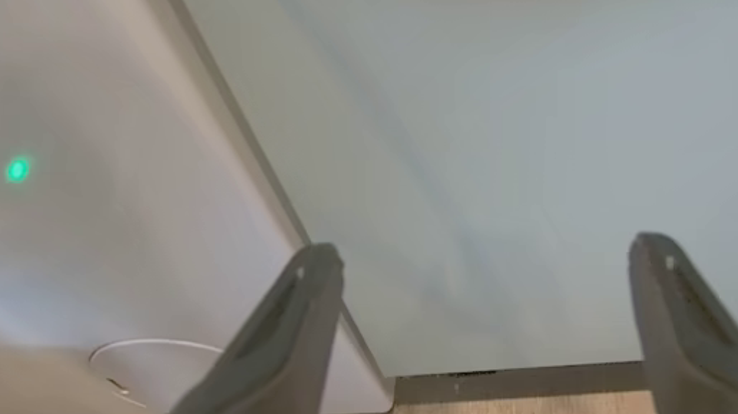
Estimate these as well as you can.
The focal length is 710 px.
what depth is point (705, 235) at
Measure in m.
approx. 0.283 m
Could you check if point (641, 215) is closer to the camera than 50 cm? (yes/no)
yes
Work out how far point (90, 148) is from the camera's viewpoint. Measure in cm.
approx. 28.2 cm
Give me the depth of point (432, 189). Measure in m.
approx. 0.279 m
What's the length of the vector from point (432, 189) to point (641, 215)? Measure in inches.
approx. 3.4 in
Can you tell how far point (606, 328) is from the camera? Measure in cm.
approx. 34.9 cm
